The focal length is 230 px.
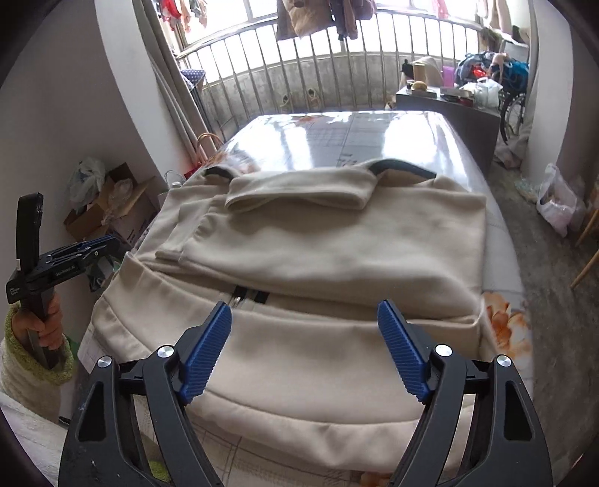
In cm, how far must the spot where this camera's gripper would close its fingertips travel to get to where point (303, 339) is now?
7.9

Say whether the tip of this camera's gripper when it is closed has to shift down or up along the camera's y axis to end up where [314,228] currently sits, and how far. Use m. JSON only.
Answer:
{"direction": "up", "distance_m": 0.057}

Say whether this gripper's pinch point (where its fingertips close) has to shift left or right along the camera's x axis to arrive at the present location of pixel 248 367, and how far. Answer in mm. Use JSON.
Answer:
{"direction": "left", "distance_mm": 53}

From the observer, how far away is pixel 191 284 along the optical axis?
0.843 ft

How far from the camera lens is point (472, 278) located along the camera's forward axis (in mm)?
179

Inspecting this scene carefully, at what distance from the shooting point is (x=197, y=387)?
68 mm

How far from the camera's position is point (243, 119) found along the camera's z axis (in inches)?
79.46

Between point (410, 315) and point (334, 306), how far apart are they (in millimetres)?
71

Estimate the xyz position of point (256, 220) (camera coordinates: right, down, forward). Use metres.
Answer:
(-0.064, -0.033, 0.296)

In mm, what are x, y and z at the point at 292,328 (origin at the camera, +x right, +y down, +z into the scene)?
(-12, 74, 199)

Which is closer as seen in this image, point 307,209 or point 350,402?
point 350,402

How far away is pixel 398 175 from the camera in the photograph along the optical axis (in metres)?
0.284

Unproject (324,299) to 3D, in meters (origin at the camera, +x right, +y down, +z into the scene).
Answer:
(0.018, 0.049, 0.210)

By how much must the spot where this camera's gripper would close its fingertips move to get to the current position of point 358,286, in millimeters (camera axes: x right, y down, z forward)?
(46, -2, 67)

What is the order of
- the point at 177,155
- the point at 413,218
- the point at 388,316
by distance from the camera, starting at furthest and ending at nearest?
the point at 177,155, the point at 413,218, the point at 388,316

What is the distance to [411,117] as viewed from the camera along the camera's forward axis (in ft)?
1.582

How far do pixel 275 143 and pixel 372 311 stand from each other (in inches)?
17.13

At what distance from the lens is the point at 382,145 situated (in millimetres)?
402

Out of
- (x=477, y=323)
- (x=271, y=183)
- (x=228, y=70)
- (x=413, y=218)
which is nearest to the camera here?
(x=477, y=323)

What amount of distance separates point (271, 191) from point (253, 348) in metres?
0.186

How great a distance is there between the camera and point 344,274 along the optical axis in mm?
205

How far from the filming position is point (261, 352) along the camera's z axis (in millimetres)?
192

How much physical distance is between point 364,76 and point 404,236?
6.871 ft

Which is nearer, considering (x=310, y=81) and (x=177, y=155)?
(x=177, y=155)

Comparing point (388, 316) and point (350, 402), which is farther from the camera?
point (350, 402)

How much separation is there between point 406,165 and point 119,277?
1.519 ft

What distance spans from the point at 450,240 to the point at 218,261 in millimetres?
260
